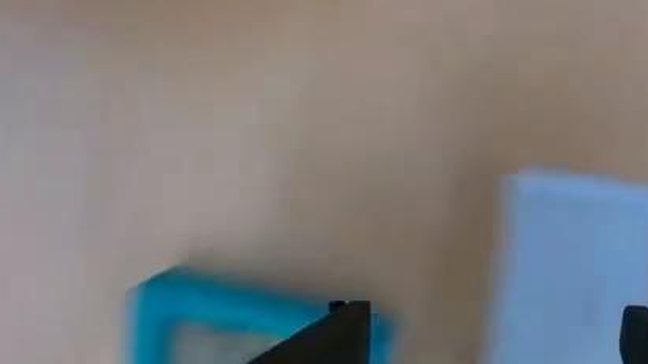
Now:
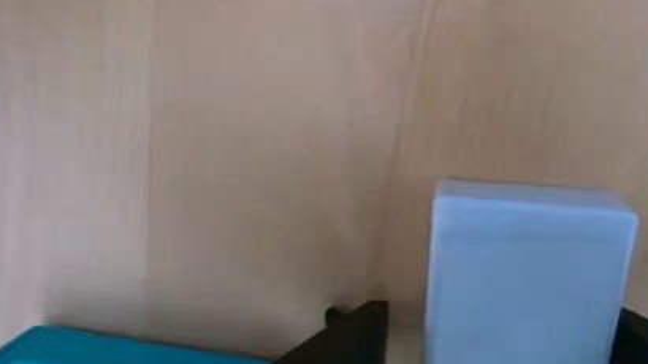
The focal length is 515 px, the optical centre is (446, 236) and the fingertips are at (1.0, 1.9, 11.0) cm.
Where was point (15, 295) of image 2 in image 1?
[162, 244]
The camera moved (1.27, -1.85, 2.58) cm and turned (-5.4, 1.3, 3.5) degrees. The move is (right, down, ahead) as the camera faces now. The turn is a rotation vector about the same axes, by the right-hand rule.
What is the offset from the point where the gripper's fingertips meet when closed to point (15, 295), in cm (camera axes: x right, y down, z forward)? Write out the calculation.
Same point in image 1: (162, 244)
Lens distortion: small
Corrected for the turn = (162, 244) rotated by (5.4, -1.3, -3.5) degrees = (146, 213)
Shift in x = 146 - 15 = 131 px
Pixels from centre = 146 - 446 = -300 px
Depth = (focal length * move right - pixels from centre * move ahead) / shift = (515 * 1.27 - (-300) * 2.58) / 131 = (654.05 - (-774)) / 131 = 1428.05 / 131 = 10.9 cm
Right of the camera ≈ -9.3 cm
Down from the camera ≈ 1.3 cm
Offset = (right, down, depth) - fingertips = (-9.3, 1.3, 10.9) - (1.0, 1.9, 11.0) = (-10.3, -0.6, -0.1) cm
If I closed now, would that point be between the fingertips? no
